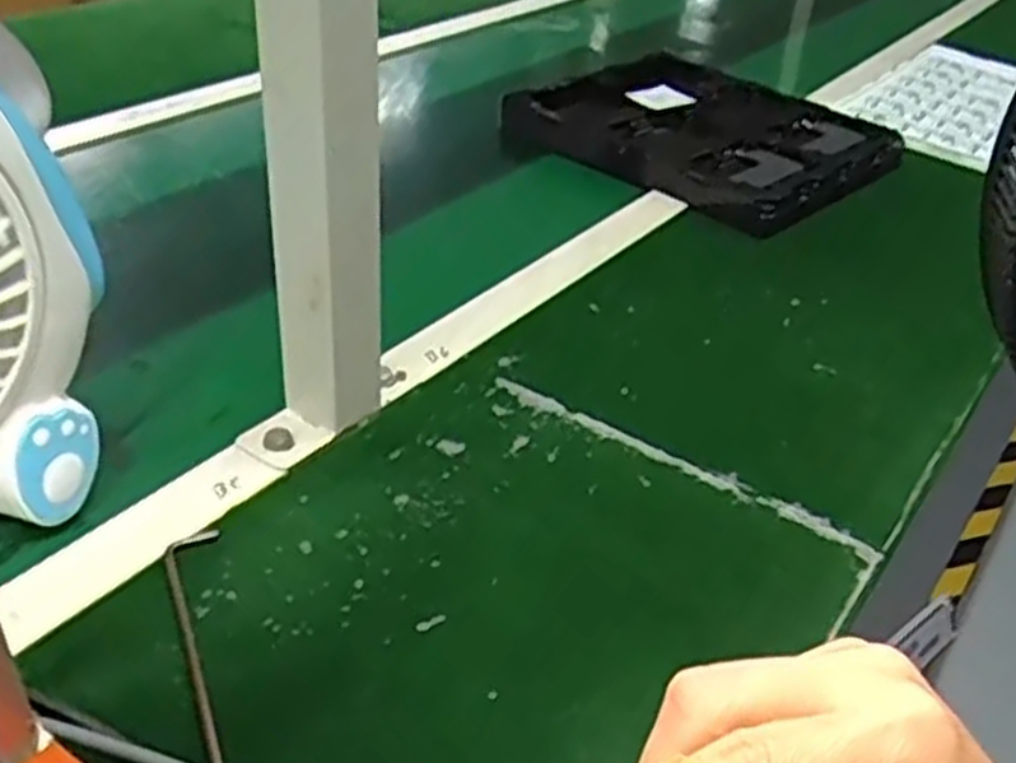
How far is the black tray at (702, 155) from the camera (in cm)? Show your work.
Endpoints: (503, 99), (903, 152)
Real size ≈ 39.4 cm
Apparent size = √((903 - 503)² + (152 - 99)²) = 403 px
Focal length ≈ 1010 px
Depth = focal length × real size / apparent size = 1010 × 39.4 / 403 = 98.7 cm
